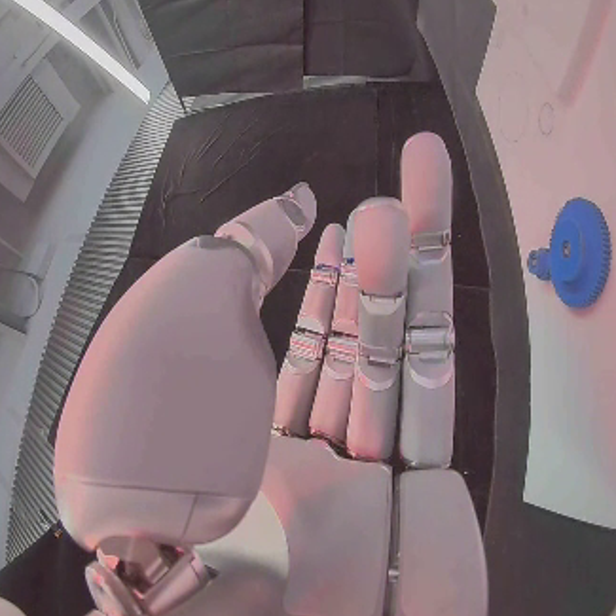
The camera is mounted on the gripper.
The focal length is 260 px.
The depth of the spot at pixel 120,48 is 130.5 centimeters.
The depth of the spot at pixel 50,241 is 103.3 centimeters.
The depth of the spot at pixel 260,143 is 96.3 centimeters.
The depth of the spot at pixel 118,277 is 88.8 centimeters.
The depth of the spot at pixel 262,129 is 98.7 centimeters.
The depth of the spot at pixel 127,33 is 127.1 centimeters.
